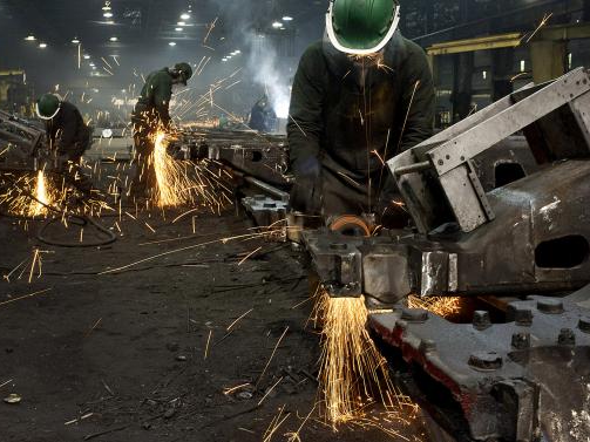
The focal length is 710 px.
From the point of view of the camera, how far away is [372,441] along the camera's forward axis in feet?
9.22

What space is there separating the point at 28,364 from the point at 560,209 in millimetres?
2812

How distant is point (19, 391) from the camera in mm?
3398

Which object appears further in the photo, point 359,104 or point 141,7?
point 141,7

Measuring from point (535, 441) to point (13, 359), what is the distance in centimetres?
310

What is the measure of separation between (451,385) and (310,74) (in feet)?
9.06

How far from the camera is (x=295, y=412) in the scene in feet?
10.3

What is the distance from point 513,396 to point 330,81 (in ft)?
9.44

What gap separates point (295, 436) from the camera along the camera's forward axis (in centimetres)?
289

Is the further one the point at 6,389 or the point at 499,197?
the point at 6,389

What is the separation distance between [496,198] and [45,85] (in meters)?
46.8

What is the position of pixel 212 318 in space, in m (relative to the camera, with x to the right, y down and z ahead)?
(-0.54, 0.65, 4.71)

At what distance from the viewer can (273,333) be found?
14.1 feet

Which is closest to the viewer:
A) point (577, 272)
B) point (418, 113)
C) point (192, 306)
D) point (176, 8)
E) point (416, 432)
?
point (577, 272)

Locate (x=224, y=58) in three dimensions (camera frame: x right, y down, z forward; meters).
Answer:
(-3.70, -8.58, 37.41)

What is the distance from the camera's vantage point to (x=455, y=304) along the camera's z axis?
3.42m

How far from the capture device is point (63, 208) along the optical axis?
9398mm

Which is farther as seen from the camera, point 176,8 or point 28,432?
point 176,8

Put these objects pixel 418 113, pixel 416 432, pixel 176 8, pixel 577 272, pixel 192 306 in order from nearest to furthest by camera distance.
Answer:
pixel 577 272 → pixel 416 432 → pixel 418 113 → pixel 192 306 → pixel 176 8

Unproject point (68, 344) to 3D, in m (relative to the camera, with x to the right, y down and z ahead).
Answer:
(-1.31, 0.71, 4.12)

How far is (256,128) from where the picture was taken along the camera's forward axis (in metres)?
18.7

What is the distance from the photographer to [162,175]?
10.4 metres

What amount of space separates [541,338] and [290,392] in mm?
1860
